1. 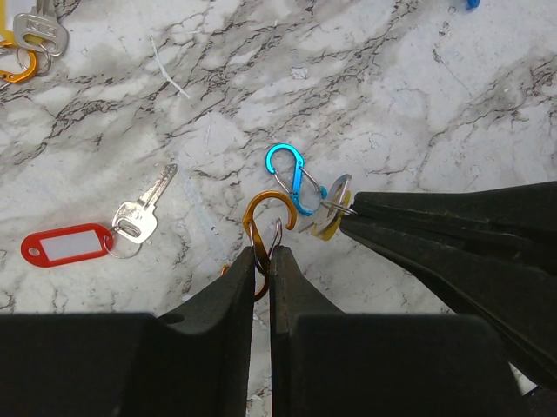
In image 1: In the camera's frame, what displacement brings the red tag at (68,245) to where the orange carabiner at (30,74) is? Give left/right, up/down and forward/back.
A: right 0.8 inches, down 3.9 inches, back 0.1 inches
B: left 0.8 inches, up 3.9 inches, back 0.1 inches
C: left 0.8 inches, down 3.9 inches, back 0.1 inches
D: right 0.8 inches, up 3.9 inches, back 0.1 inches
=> B
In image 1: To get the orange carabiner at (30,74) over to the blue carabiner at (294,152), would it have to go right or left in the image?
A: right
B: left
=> A
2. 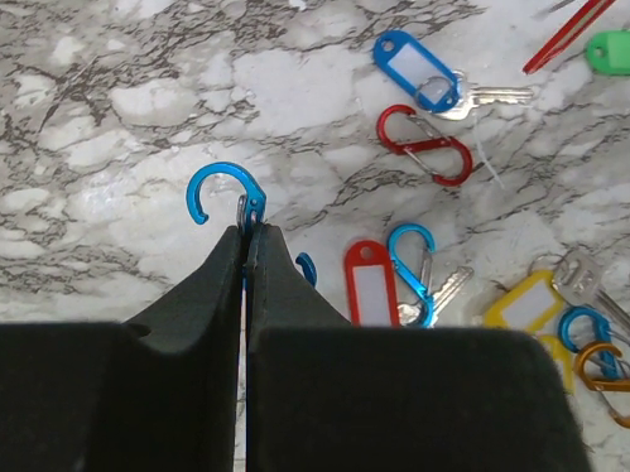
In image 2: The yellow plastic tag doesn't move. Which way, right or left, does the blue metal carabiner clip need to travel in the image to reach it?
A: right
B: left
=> A
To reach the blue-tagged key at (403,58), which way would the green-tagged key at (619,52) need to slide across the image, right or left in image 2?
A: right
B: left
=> B
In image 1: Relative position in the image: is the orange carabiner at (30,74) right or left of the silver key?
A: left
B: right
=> A
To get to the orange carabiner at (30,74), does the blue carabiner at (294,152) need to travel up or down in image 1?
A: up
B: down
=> A
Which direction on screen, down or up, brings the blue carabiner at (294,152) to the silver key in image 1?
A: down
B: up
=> A
